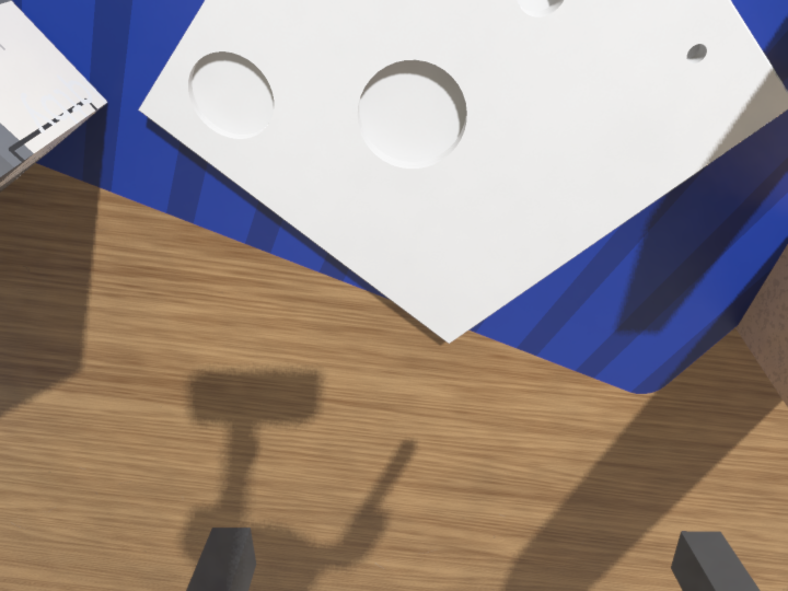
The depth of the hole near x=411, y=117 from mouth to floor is 0.6 centimeters.
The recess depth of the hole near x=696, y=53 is 0.6 centimeters.
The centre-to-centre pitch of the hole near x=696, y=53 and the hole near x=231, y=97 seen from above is 15.0 centimeters.
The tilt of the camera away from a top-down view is 39°.
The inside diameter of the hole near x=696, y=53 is 0.6 centimeters.
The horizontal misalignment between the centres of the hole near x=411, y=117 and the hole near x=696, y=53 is 9.0 centimeters.
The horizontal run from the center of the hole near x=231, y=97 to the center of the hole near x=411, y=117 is 6.2 centimeters.
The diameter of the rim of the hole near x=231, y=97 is 2.9 centimeters.
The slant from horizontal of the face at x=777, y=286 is 90°.
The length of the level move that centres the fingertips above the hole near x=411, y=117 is 3.3 centimeters.
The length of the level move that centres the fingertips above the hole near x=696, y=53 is 8.9 centimeters.
